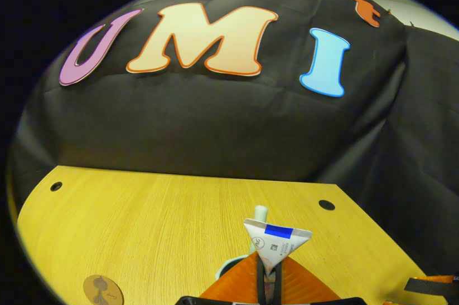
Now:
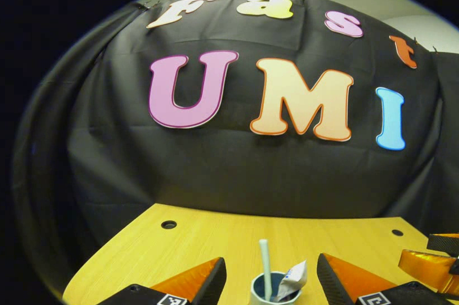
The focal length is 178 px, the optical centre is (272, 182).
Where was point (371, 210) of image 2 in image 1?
[295, 171]
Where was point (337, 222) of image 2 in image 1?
[237, 184]
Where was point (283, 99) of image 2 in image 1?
[172, 35]
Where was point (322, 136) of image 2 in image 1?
[217, 69]
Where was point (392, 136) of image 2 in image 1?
[325, 78]
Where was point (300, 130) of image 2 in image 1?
[186, 63]
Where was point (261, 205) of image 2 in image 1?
[143, 160]
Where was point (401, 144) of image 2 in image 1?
[337, 91]
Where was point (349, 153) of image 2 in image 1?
[258, 91]
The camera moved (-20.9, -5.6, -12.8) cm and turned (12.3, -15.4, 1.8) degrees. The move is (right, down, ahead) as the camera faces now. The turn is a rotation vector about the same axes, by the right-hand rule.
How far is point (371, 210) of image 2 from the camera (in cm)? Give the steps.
Match in image 1: (295, 171)
Lens distortion: too large to triangulate
Estimated depth: about 69.9 cm
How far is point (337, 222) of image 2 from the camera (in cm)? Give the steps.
Match in image 1: (237, 184)
Lens distortion: too large to triangulate
Estimated depth: about 63.6 cm
